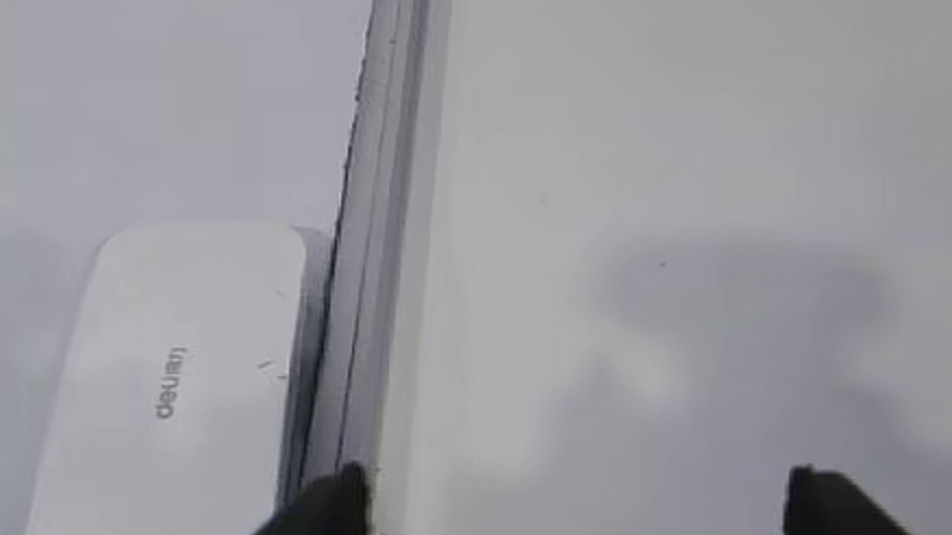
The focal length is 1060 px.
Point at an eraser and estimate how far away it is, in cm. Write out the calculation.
Pixel: (161, 420)
Edge pixels: (53, 410), (283, 457)
Span in pixels = √((283 − 53)² + (457 − 410)²) = 235 px
Real span ≈ 6.4 cm
Depth = focal length × real span / span in pixels = 1060 × 6.4 / 235 = 28.9 cm
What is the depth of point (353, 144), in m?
0.392
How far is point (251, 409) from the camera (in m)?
0.291
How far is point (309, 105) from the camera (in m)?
0.402
